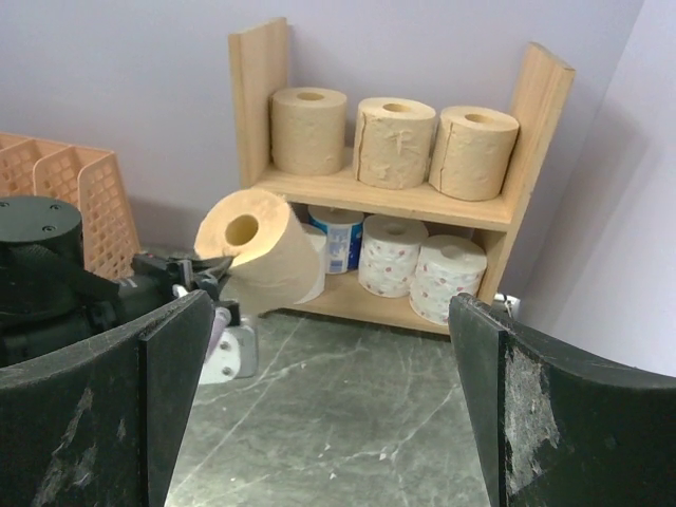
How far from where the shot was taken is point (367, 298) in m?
0.745

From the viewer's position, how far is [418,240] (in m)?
0.705

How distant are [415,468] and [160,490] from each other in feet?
1.765

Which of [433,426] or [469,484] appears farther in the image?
[433,426]

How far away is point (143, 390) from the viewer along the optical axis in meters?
0.095

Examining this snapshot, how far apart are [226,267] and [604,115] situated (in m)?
0.596

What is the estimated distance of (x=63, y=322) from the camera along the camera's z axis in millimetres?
277

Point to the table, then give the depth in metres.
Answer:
(349, 421), 0.617 metres

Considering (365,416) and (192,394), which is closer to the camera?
(192,394)

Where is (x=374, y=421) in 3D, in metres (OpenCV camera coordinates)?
(0.043, 0.257, 0.620)

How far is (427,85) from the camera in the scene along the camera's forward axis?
0.684m

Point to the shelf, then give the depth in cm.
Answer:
(539,127), 51.2 cm

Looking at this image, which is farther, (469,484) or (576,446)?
(469,484)

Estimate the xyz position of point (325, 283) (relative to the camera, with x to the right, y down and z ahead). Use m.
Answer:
(-0.037, 0.061, 0.769)

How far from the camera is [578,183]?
68.1 centimetres

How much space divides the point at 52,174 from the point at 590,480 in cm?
82.0

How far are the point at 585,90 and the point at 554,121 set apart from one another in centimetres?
22.1

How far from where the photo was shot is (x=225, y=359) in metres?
0.290

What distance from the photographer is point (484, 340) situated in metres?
0.115
